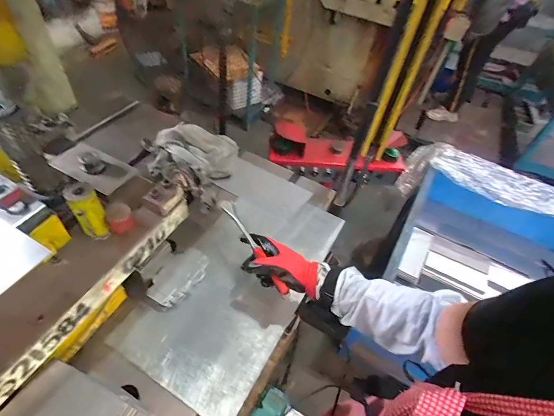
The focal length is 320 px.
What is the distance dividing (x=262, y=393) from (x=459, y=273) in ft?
3.355

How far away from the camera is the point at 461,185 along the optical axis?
156.9cm

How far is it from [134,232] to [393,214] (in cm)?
178.4

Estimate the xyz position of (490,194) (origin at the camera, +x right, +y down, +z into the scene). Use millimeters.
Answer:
(1017, -62, 1544)

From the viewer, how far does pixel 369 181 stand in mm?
1425

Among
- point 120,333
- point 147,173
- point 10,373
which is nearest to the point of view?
point 10,373

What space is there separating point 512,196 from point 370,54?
1306 millimetres

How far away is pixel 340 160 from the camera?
53.93 inches

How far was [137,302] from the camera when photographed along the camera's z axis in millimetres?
618

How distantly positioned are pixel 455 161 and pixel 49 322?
1.691m

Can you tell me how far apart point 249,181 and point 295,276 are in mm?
397

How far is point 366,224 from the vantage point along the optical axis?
2.204m

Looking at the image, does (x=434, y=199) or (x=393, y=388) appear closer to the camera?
(x=393, y=388)

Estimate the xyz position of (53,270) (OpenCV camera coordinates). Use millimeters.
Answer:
(-352, 99, 510)

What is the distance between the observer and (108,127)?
975 millimetres

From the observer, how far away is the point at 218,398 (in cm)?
53.6

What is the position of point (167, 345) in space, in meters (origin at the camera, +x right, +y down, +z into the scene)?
(-0.196, 0.245, 0.579)

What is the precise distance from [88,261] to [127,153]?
52.4 cm

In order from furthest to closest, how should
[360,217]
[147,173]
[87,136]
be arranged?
[360,217] > [87,136] > [147,173]

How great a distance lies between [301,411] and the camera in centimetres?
125.7

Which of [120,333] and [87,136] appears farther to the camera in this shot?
[87,136]

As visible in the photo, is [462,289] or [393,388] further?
[462,289]

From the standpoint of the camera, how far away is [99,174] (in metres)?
0.620
